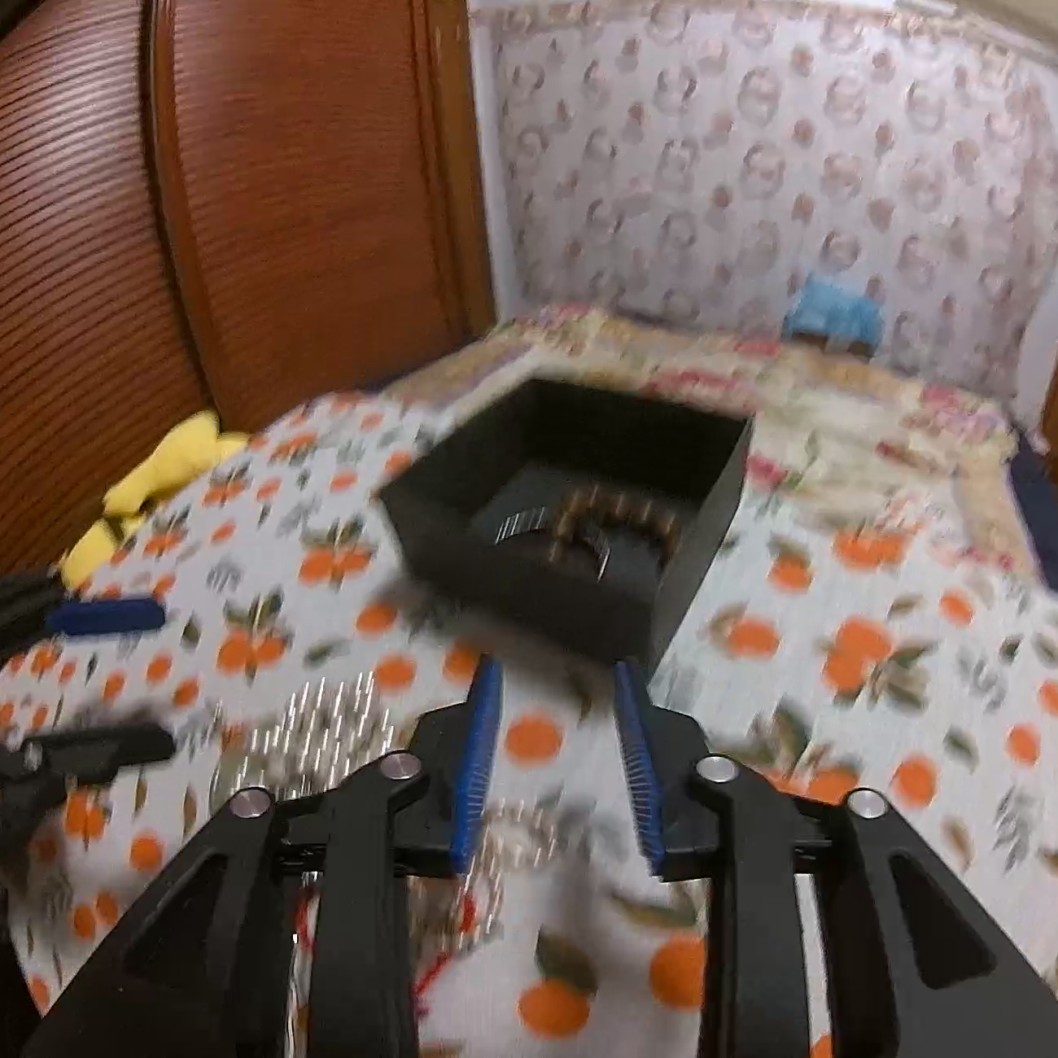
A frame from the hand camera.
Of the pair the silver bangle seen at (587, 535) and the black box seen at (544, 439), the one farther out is the black box.
